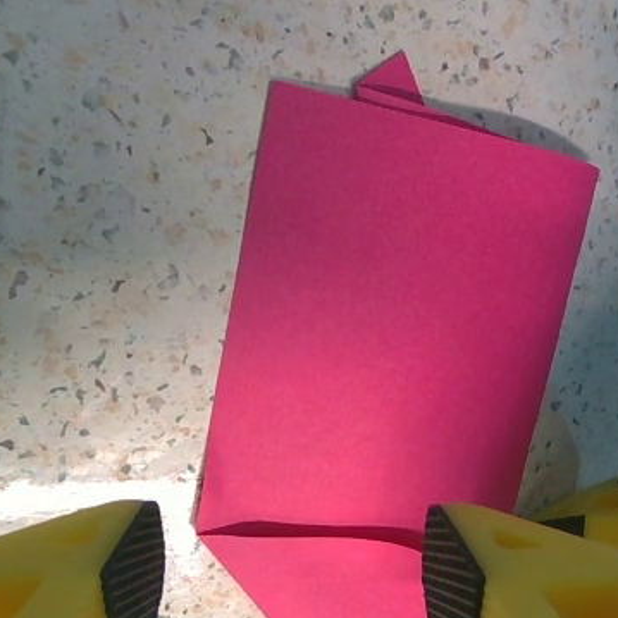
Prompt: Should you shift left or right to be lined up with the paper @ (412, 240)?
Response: right

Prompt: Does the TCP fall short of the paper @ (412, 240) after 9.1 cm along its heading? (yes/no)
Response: no

